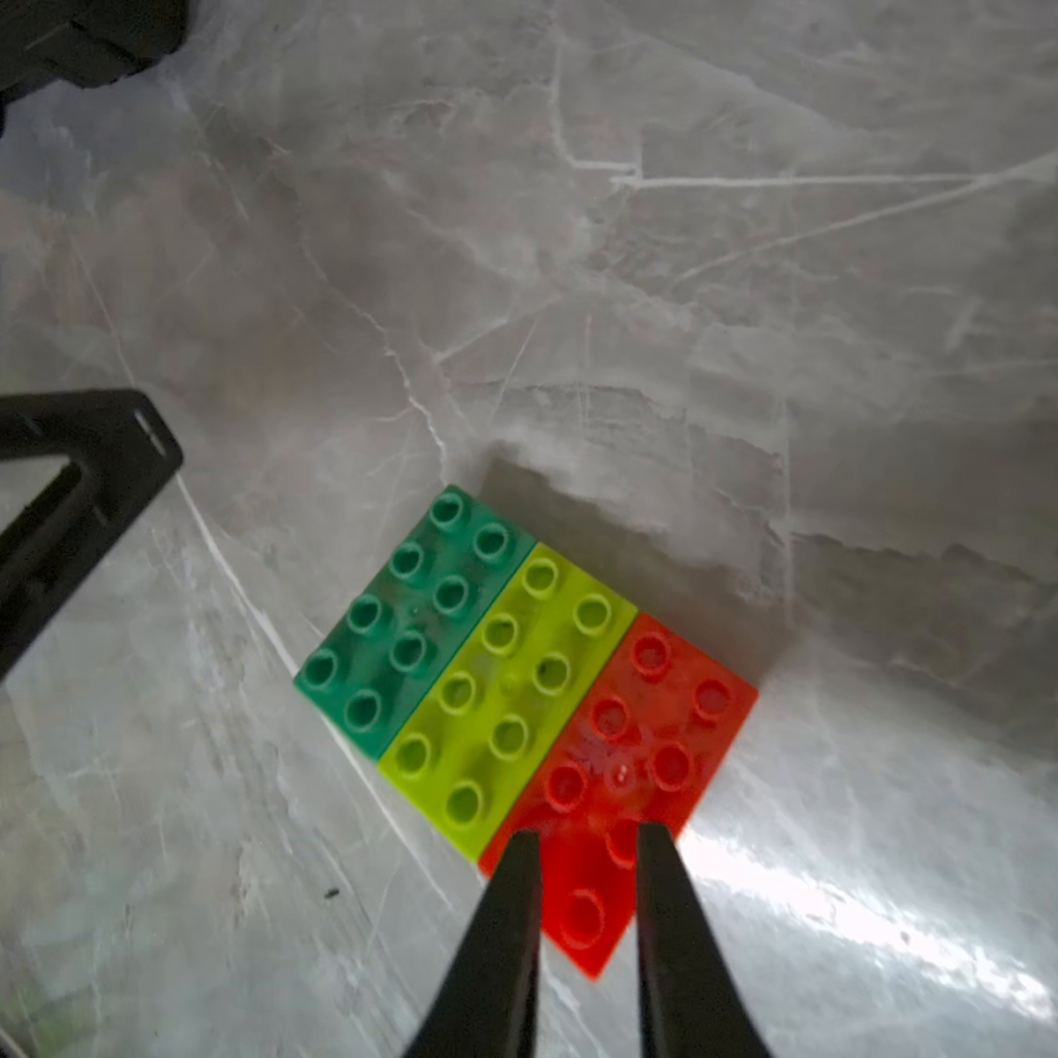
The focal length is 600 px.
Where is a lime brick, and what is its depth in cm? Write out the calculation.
Position in the image: (478, 736)
Opposite edges: (450, 664), (558, 734)
Apparent span = √((558 - 450)² + (734 - 664)²) = 129 px
Physical span ≈ 3.0 cm
Distance from the camera = focal length · physical span / apparent span = 600 · 3.0 / 129 = 14.0 cm
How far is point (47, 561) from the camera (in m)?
0.10
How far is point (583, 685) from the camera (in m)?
0.14
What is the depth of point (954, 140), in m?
0.13
